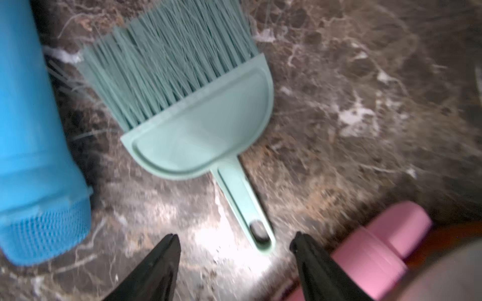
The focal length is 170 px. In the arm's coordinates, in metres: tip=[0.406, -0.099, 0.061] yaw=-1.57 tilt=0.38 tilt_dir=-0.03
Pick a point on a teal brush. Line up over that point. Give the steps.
Teal brush: at (178, 74)
Where the gripper would land: (236, 206)
Offset right in the picture ≈ -0.044 m
Offset up in the picture ≈ 0.099 m
Picture right, in the arm's axes = (cos(yaw), sin(yaw)) = (cos(-1.57), sin(-1.57)) = (0.001, -1.000)
Picture up, in the arm's axes = (-sin(yaw), cos(yaw)) = (1.000, 0.001)
Move = offset right × picture right + offset up × picture up = -0.044 × (0.001, -1.000) + 0.099 × (1.000, 0.001) = (0.099, 0.044) m
Goal = tip + move = (0.406, -0.099) + (0.099, 0.044) = (0.505, -0.055) m
Distance to move = √(0.099² + 0.044²) = 0.108 m
Lined up before the move (within 0.02 m)? 0.108 ≥ 0.02, so no
